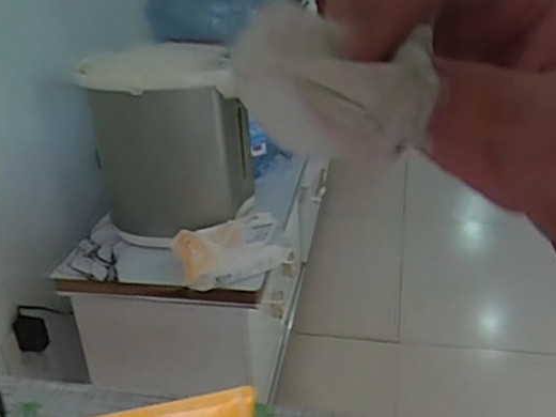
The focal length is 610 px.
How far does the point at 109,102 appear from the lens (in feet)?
2.95

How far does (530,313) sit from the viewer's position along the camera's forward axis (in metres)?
1.39

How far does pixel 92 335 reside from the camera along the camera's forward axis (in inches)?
41.15

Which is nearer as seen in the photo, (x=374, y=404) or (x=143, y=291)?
(x=143, y=291)

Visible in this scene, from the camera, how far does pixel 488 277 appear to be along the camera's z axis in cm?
128.8

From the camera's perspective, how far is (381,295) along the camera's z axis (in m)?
1.39

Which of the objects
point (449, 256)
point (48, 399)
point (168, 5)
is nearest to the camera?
point (48, 399)

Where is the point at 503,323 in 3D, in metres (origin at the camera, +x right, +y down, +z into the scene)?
(0.526, 0.269, 1.433)

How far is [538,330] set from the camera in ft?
4.64

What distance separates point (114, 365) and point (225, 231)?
40.2 centimetres

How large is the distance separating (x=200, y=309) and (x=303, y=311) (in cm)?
57.3

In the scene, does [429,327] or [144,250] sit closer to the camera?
[144,250]

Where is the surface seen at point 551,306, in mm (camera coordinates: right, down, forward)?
(604, 216, 1354)

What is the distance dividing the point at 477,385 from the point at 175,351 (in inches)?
32.36

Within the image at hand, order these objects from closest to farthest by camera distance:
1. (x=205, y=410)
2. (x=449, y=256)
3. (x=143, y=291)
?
(x=205, y=410) → (x=143, y=291) → (x=449, y=256)

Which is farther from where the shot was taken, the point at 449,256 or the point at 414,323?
the point at 414,323

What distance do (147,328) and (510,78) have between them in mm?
926

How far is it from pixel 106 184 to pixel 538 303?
0.94m

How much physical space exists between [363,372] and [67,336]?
81.7cm

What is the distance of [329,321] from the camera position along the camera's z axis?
1511mm

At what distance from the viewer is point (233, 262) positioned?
0.89 metres

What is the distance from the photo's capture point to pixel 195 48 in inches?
36.47

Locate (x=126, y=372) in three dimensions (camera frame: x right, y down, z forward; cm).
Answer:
(-27.9, 30.3, 113.0)
